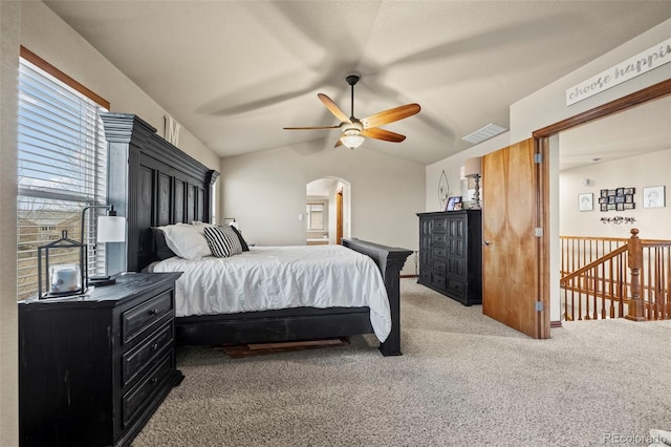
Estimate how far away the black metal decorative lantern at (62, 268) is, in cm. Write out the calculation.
Edges: (64, 229), (63, 297)
True size ~ 32.9 cm
Size in pixels = sqrt((64 - 63)**2 + (297 - 229)**2) = 68 px
Focal length ~ 310 px
Distance from the camera = focal length * true size / size in pixels = 310 * 32.9 / 68 = 150.0 cm
